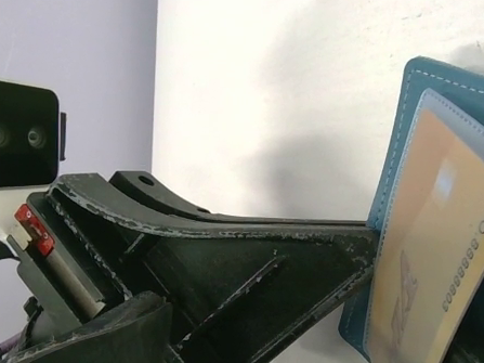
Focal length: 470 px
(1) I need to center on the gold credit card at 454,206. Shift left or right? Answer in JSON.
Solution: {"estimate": "right"}
